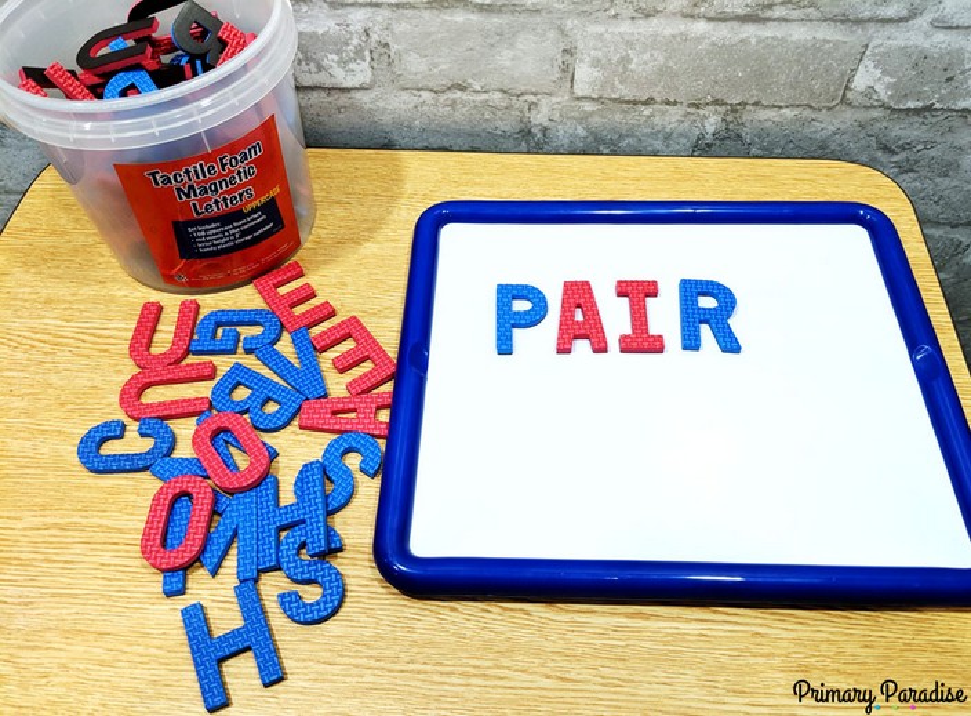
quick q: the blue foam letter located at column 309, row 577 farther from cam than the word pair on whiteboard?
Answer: no
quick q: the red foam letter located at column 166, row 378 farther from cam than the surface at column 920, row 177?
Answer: no
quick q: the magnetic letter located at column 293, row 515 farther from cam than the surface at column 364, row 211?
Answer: no
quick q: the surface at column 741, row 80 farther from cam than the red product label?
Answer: yes
